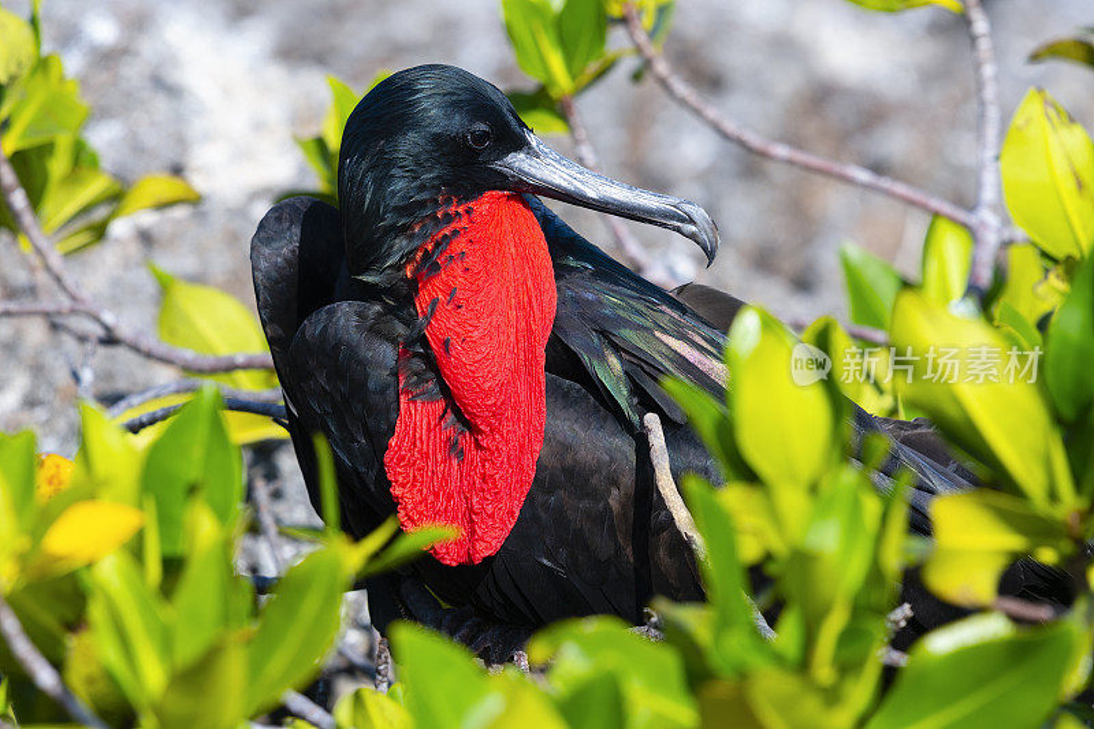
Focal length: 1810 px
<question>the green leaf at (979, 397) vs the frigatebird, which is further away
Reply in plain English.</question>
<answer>The frigatebird.</answer>
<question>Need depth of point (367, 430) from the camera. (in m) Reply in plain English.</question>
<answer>Maybe 0.931 m.</answer>
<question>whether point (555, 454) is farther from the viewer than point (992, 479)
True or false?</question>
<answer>True.</answer>
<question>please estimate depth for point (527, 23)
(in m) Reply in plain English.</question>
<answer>It's 1.034 m away.</answer>
